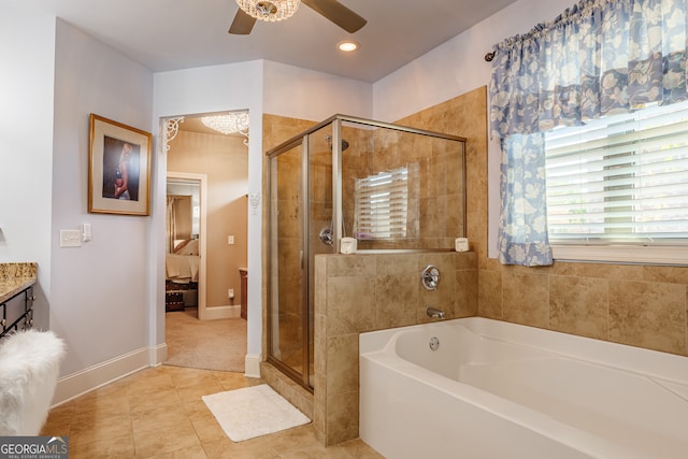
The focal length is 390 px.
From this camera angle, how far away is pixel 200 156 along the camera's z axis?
5.46 m

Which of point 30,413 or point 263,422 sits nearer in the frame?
point 30,413

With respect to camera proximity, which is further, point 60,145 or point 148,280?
point 148,280

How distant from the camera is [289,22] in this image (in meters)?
2.77

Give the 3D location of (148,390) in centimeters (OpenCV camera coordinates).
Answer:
(-144, 119, 290)

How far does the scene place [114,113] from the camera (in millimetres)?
3148

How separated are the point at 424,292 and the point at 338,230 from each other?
68cm

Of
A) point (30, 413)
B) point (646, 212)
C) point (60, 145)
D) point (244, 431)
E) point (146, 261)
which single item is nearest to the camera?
point (30, 413)

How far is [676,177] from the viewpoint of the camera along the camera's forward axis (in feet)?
6.01

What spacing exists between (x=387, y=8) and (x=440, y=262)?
1728mm

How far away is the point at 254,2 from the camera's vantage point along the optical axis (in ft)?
5.89

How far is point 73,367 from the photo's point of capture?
9.14ft

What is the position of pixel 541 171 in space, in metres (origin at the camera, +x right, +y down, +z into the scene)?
(1.18, -0.35, 2.34)

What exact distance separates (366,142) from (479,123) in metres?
0.87

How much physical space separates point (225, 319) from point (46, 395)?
14.5ft

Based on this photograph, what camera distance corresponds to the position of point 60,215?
2.71 metres

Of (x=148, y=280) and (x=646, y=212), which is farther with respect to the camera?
(x=148, y=280)

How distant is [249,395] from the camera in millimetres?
2816

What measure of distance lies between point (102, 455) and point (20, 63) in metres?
2.50

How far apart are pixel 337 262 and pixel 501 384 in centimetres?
127

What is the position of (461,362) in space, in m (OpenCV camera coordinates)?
(0.77, 0.87, 2.56)

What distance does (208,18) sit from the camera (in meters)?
2.72

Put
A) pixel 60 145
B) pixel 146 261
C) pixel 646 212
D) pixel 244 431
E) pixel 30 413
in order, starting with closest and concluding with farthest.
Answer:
1. pixel 30 413
2. pixel 646 212
3. pixel 244 431
4. pixel 60 145
5. pixel 146 261
